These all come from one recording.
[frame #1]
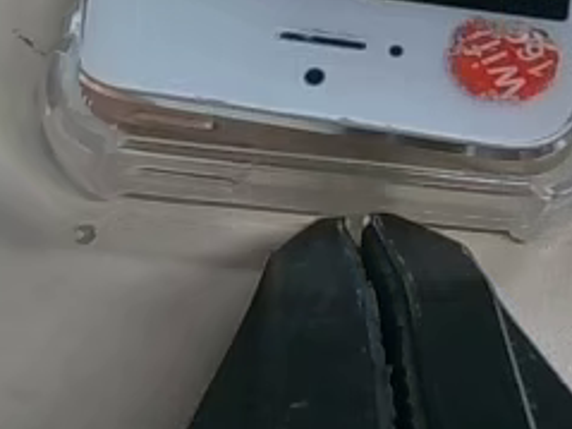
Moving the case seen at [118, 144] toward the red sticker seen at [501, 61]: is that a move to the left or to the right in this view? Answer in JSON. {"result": "right"}
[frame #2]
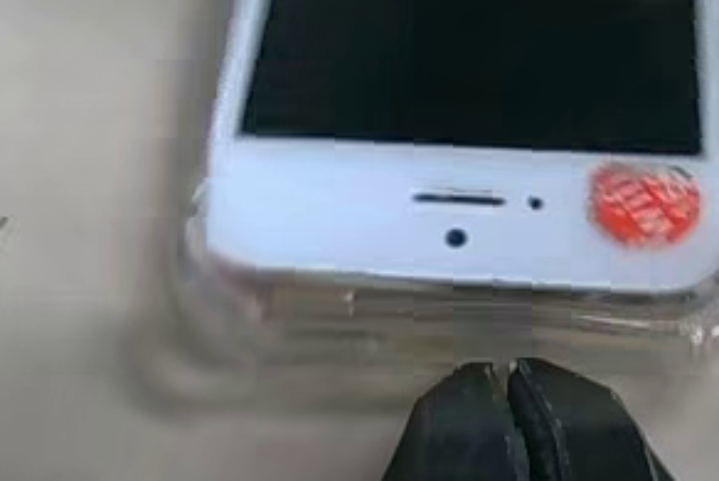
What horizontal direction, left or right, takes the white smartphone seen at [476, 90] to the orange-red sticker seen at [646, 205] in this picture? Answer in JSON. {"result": "right"}
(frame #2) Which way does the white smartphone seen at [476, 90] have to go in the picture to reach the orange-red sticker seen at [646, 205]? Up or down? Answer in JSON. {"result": "down"}
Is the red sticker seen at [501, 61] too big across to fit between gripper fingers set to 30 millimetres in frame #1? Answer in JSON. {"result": false}
